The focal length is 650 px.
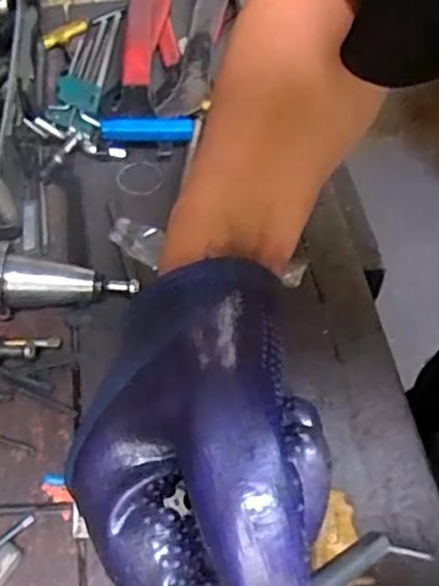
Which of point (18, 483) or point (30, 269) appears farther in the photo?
point (30, 269)

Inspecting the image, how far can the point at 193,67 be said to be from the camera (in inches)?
25.94

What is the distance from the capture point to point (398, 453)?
0.465 meters

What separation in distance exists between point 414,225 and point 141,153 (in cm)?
103.3

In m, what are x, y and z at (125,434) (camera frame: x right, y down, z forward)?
(-0.030, 0.044, 0.205)

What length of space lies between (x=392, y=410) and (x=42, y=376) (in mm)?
258

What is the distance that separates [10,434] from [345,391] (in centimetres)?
24.7

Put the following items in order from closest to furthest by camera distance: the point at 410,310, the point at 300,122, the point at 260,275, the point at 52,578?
the point at 260,275 → the point at 300,122 → the point at 52,578 → the point at 410,310

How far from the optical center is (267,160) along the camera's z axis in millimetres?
300

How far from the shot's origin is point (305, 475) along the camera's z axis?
0.206 meters

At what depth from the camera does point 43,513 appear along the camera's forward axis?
1.438 feet

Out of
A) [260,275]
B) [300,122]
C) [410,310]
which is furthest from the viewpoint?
[410,310]

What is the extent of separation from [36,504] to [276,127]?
301 millimetres

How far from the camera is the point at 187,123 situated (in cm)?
60.5

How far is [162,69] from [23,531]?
1.519 ft

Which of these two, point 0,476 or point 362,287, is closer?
point 0,476

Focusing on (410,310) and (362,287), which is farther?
(410,310)

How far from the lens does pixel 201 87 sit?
25.35 inches

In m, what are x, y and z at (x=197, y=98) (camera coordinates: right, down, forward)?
(-0.022, -0.191, 0.631)

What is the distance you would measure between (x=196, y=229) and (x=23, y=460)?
0.914ft

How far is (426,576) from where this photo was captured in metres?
0.420

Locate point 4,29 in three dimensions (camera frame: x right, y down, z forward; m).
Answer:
(-0.216, -0.264, 0.629)

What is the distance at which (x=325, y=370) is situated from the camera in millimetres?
500
